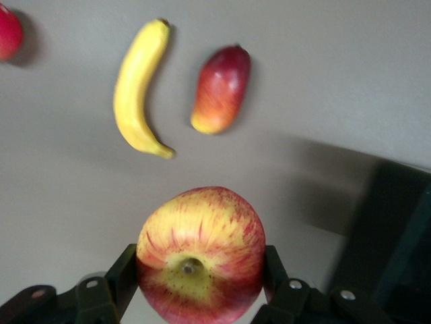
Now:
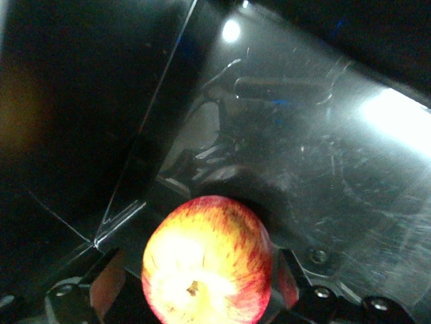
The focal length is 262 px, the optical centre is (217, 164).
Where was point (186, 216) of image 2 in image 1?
moved
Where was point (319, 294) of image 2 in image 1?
on the gripper
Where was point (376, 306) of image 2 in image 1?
on the gripper
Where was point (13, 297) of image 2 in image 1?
on the gripper
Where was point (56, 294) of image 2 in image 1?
on the gripper
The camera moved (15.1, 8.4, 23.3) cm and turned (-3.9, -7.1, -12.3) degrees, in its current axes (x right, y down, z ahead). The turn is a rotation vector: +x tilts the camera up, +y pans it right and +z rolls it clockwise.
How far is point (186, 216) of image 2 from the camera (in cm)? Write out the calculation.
Same point in image 1: it moved, so can't triangulate
Depth by eye ≈ 13.9 cm
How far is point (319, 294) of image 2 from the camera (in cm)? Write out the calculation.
Same point in image 1: it moves with the camera, so can't triangulate
Depth by eye ≈ 10.4 cm
